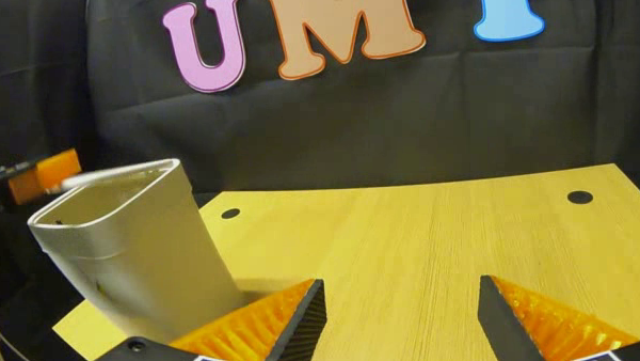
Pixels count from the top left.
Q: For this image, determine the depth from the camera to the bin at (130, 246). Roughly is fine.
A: roughly 33 centimetres
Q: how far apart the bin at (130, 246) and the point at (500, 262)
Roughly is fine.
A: roughly 51 centimetres
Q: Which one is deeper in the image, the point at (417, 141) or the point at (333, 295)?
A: the point at (417, 141)
